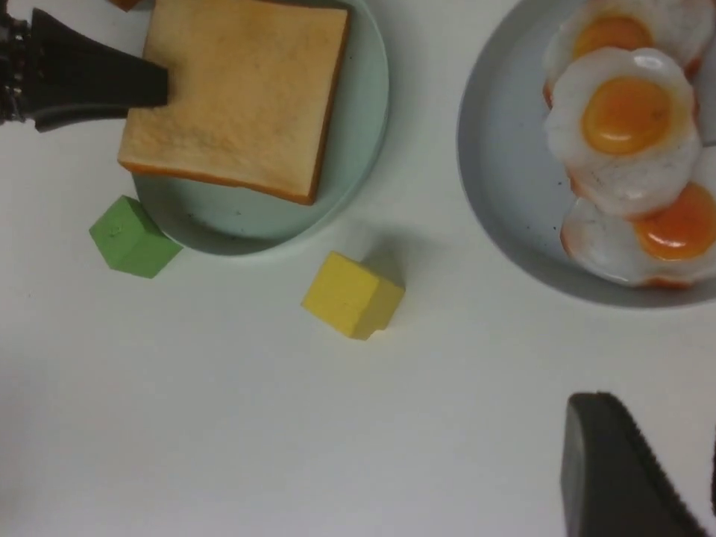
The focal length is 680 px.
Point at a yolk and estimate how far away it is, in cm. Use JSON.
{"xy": [678, 232], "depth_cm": 31.3}
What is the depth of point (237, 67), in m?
0.397
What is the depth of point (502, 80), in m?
0.365
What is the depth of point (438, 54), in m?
0.393
